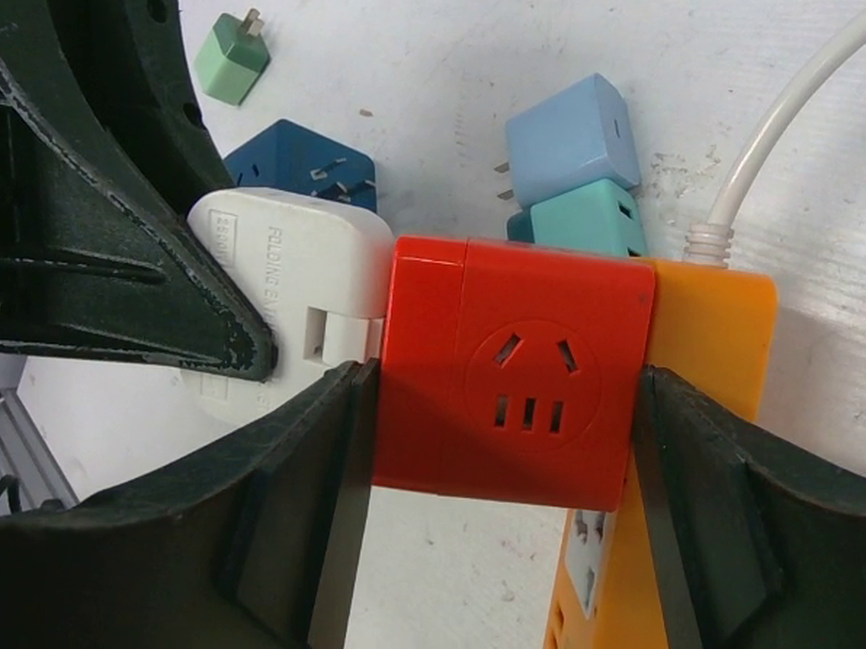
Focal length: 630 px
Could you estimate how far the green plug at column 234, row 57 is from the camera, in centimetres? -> Approximately 41.1 cm
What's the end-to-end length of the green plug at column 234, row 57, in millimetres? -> Approximately 63 mm
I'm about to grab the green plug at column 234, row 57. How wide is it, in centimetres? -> Approximately 4.1 cm
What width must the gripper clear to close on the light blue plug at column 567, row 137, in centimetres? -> Approximately 4.7 cm
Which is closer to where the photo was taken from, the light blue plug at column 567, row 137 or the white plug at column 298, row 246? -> The white plug
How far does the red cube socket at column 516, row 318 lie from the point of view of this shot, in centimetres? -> Approximately 13.9 cm
